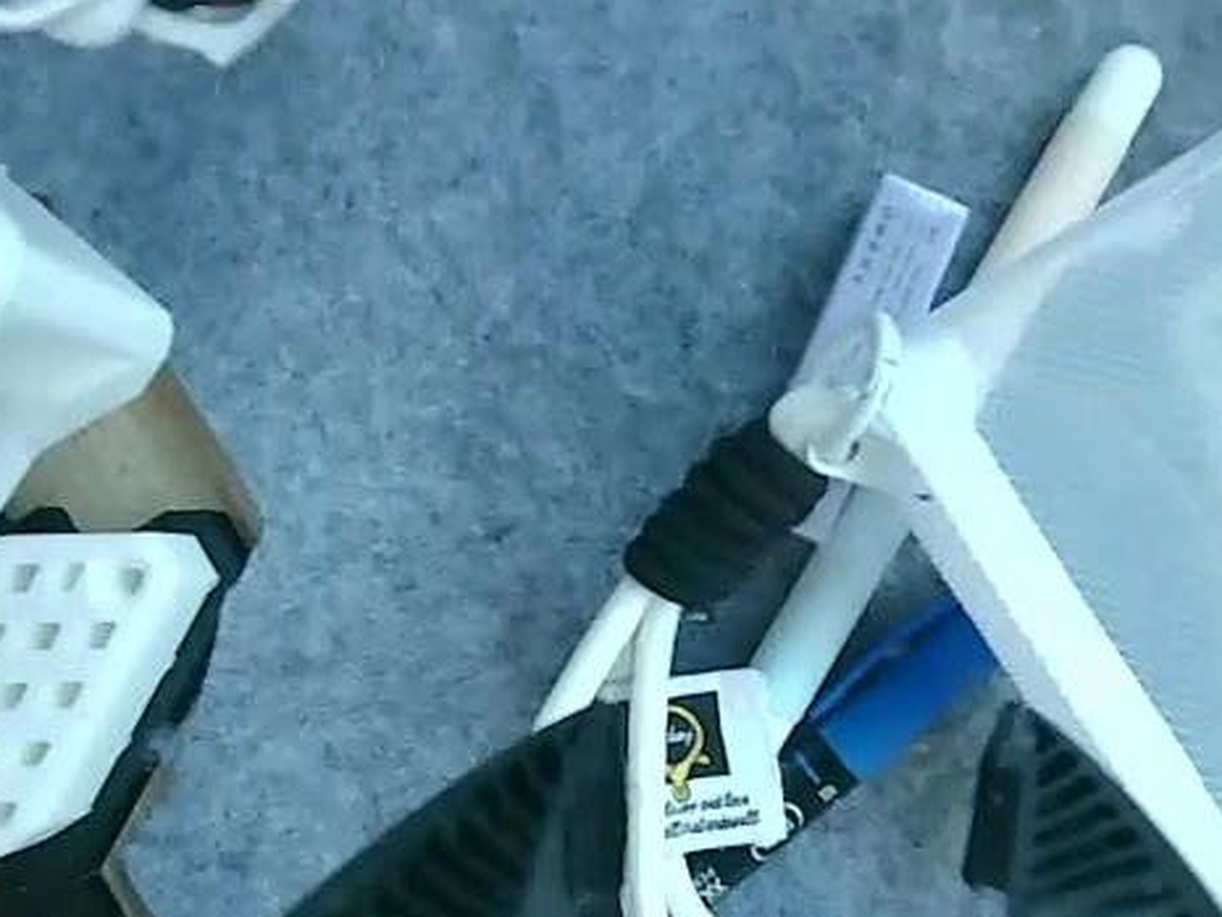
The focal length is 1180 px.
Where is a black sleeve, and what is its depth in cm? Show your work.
Location: (726, 524)
Endpoints: (657, 594), (787, 450)
Size in the image = sqrt((787 - 657)^2 + (594 - 450)^2) = 194 px
Physical size ≈ 3.0 cm
Depth = focal length * physical size / size in the image = 1180 * 3.0 / 194 = 18.2 cm
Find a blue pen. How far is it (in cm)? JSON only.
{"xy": [900, 676], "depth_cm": 19.5}
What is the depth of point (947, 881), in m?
0.203
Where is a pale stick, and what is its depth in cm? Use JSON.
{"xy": [1076, 148], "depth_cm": 20.1}
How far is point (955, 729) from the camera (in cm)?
20.3
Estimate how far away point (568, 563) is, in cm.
20.6
